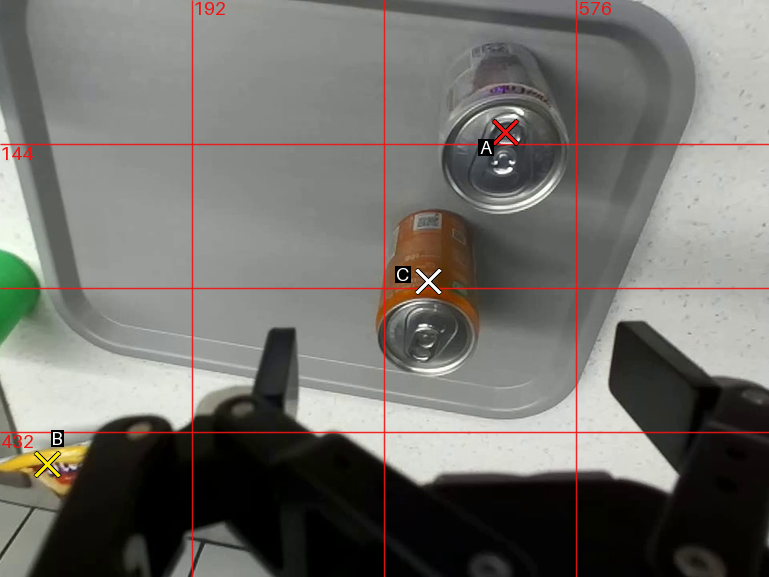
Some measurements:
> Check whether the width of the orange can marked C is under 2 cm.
Nope.
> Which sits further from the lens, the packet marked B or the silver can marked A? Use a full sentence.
Of the silver can marked A and the packet marked B, the more remote from the camera is the packet.
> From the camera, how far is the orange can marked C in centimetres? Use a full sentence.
The range from the camera to the orange can marked C is 31.4 cm.
